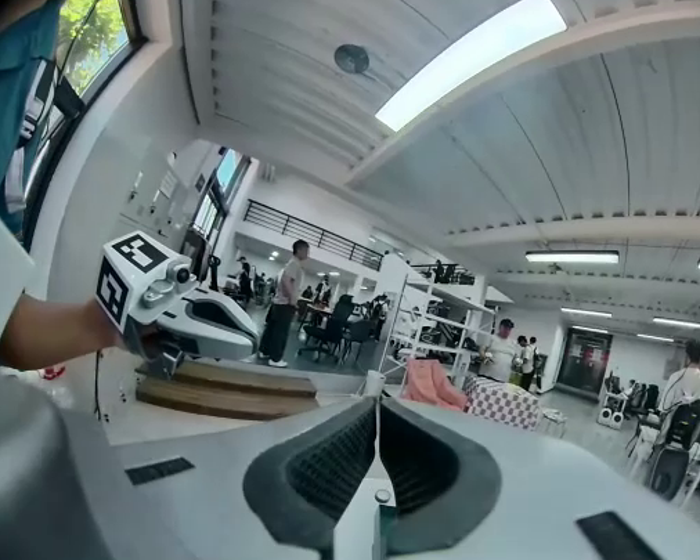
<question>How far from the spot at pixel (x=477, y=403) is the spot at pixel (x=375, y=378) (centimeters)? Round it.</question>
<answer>Roughly 195 cm.</answer>
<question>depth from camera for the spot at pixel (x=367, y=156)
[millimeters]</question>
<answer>The camera is 3100 mm from the spot at pixel (x=367, y=156).</answer>
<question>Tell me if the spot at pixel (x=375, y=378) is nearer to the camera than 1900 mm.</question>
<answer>No.</answer>
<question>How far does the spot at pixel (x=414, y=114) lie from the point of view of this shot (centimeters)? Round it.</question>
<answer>I'd estimate 155 cm.</answer>
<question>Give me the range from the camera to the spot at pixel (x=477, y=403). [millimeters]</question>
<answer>The spot at pixel (x=477, y=403) sits about 2627 mm away.</answer>
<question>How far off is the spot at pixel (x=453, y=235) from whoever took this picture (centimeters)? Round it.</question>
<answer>Looks like 464 cm.</answer>
